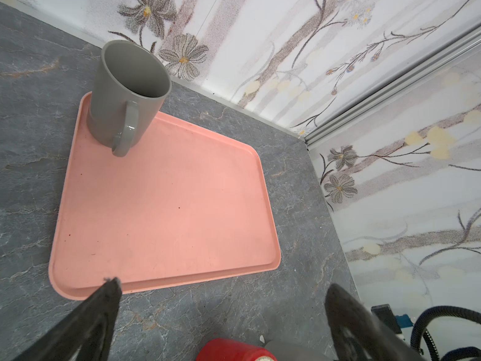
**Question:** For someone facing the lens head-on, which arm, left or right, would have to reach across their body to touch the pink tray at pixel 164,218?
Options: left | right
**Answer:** left

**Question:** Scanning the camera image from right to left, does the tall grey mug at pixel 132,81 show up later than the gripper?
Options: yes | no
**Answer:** yes

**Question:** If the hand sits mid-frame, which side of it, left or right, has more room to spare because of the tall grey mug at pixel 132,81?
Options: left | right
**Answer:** right

